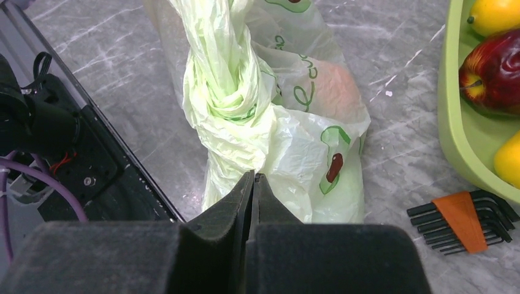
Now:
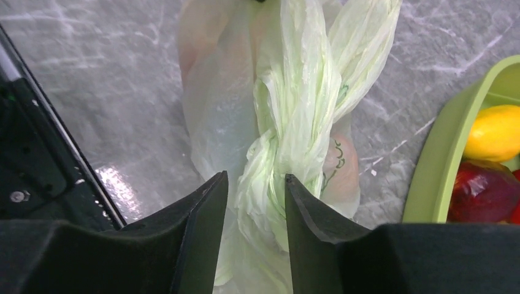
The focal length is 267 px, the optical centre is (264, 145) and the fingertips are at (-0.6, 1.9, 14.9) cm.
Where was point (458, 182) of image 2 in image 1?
[481, 56]
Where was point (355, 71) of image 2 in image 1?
out of view
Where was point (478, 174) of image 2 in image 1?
[506, 38]
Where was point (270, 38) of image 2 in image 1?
out of view
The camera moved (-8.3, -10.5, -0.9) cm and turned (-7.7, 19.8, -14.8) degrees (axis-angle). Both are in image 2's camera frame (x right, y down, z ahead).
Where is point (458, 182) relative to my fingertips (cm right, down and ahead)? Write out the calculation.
In image 1: (481, 56)
Lens distortion: small
With the camera's turn undone = (481, 56) rotated by (7.7, -19.8, 14.8) degrees = (379, 76)
Parallax in y = 76 - 182 = -106 px
Pixels from centre = 76 - 145 = -69 px
Depth = (focal length * move down - pixels from centre * move ahead) / parallax = (267 * (-10.5) - (-69) * (-0.9)) / (-106) = (-2803.5 - 62.1) / (-106) = -2865.6 / (-106) = 27.0 cm
Right of the camera ~ 19.8 cm
Down from the camera ~ 3.7 cm
From the fingertips = (right, down, depth) - fingertips = (19.8, 3.7, 27.0) - (-0.6, 1.9, 14.9) = (20.4, 1.8, 12.1) cm
Is that point where the fingertips would close? no
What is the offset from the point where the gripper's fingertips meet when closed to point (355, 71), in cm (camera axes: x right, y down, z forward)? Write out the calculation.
In image 1: out of view, so can't triangulate
Estimated depth ~ 15.8 cm
Right of the camera = (x - centre x) * depth / focal length = (355 - 264) * 15.8 / 267 = 5.4 cm
Down from the camera = (y - centre y) * depth / focal length = (71 - 145) * 15.8 / 267 = -4.4 cm
From the fingertips = (right, down, depth) - fingertips = (5.4, -4.4, 15.8) - (-0.6, 1.9, 14.9) = (6.0, -6.3, 0.9) cm
Is that point where the fingertips would close? no
